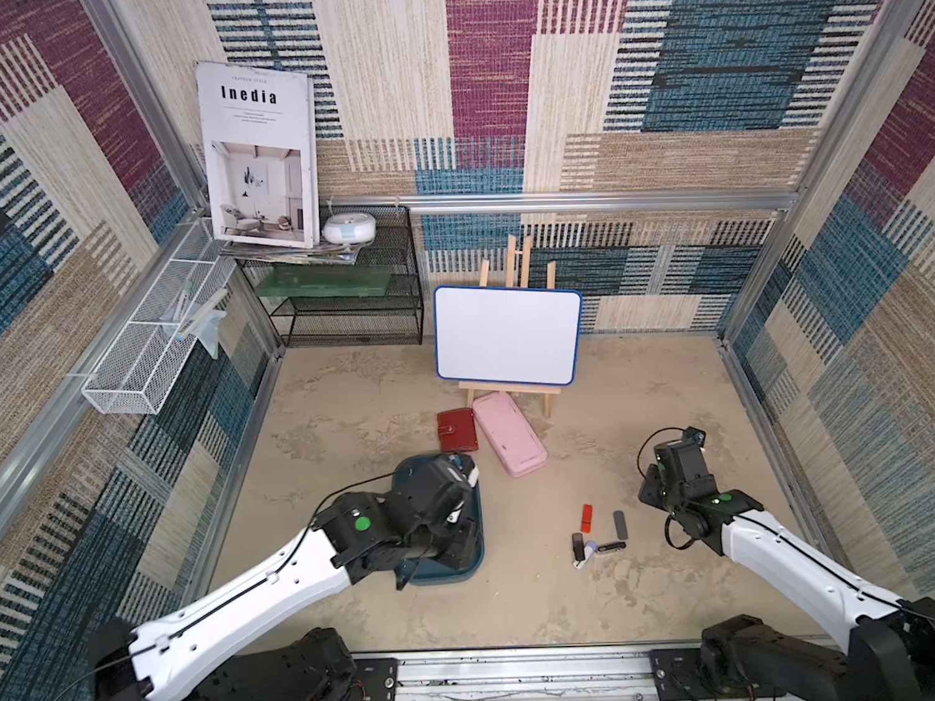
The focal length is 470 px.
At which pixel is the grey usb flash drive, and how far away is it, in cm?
(619, 515), 92.9 cm
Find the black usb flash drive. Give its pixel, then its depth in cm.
(576, 539), 89.5 cm
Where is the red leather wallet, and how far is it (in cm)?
(457, 433), 103.2 cm
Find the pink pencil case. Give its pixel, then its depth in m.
(516, 444), 1.000 m
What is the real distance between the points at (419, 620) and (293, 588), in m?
0.430
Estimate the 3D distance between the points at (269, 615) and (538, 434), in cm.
69.0
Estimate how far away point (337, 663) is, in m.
0.645
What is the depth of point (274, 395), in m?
1.128
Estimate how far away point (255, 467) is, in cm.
100.5
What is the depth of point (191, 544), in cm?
91.3
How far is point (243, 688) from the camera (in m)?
0.522
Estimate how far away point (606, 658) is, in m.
0.786
